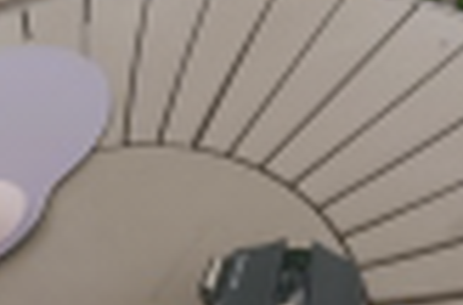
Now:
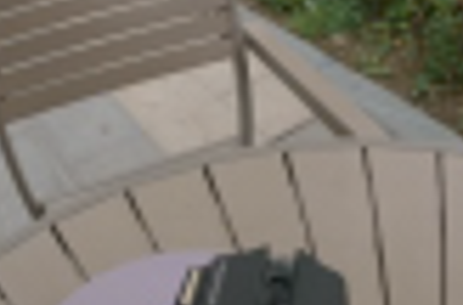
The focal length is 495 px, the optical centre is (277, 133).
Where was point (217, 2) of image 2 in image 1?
out of view
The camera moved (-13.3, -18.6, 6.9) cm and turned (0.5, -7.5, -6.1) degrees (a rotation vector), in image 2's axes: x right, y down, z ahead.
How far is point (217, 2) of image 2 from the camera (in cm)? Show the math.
Match in image 1: out of view, so can't triangulate
Depth by eye: about 88.3 cm
